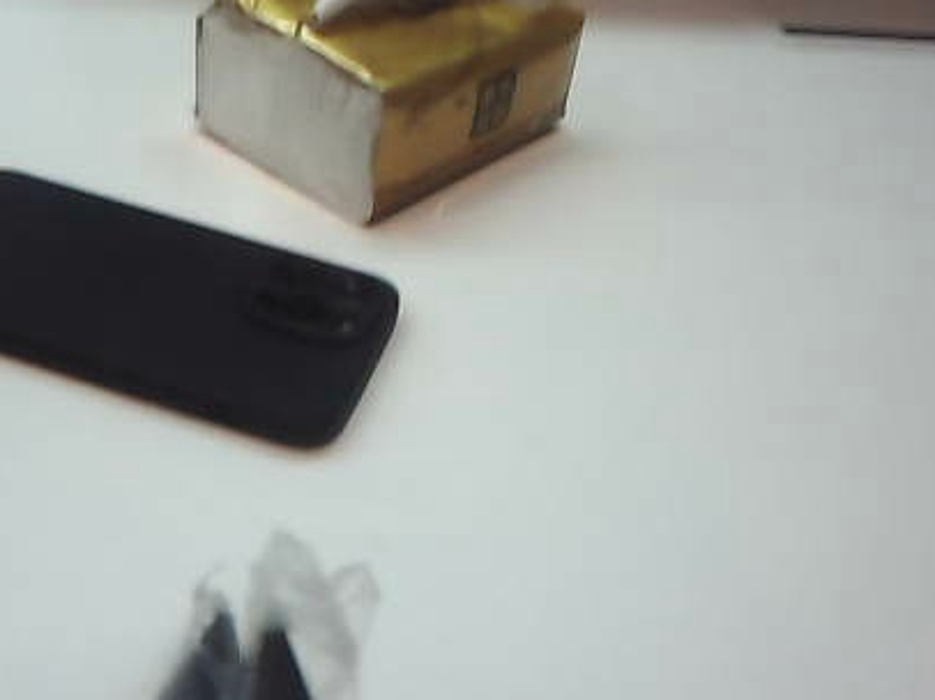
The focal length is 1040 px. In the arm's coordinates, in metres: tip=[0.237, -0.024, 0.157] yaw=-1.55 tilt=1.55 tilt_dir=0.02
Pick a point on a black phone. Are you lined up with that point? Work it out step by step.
Black phone: at (130, 300)
Where the gripper would land if it went straight down: below the picture
Gap right in the picture: about -0.053 m
Gap up in the picture: about 0.209 m
Picture right, in the arm's axes = (cos(yaw), sin(yaw)) = (cos(-1.55), sin(-1.55)) = (0.021, -1.000)
Picture up, in the arm's axes = (-sin(yaw), cos(yaw)) = (1.000, 0.021)
Move = gap right * picture right + gap up * picture up = -0.053 * (0.021, -1.000) + 0.209 * (1.000, 0.021) = (0.208, 0.057) m
Target = tip + move = (0.237, -0.024) + (0.208, 0.057) = (0.445, 0.033) m
Distance to move = sqrt(0.208^2 + 0.057^2) = 0.216 m
Lined up (within 0.02 m)? 0.216 >= 0.02, so no
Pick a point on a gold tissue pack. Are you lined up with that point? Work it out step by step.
Gold tissue pack: at (383, 86)
Where the gripper would land if it went straight down: below the picture
Gap right in the picture: about 0.023 m
Gap up in the picture: about 0.279 m
Picture right, in the arm's axes = (cos(yaw), sin(yaw)) = (cos(-1.55), sin(-1.55)) = (0.021, -1.000)
Picture up, in the arm's axes = (-sin(yaw), cos(yaw)) = (1.000, 0.021)
Move = gap right * picture right + gap up * picture up = 0.023 * (0.021, -1.000) + 0.279 * (1.000, 0.021) = (0.279, -0.017) m
Target = tip + move = (0.237, -0.024) + (0.279, -0.017) = (0.516, -0.041) m
Distance to move = sqrt(0.279^2 + (-0.017)^2) = 0.280 m
Lined up (within 0.02 m)? 0.280 >= 0.02, so no
